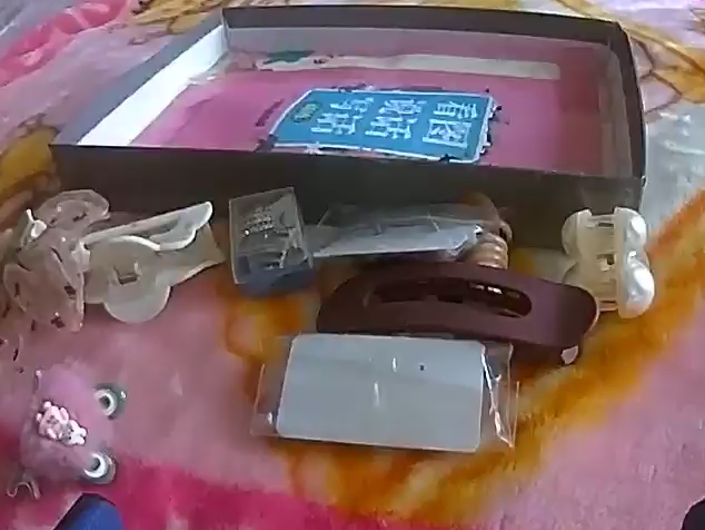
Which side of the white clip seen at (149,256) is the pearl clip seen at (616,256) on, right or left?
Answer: right
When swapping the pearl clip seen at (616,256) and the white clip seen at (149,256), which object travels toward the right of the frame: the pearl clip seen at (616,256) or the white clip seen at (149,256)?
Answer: the white clip
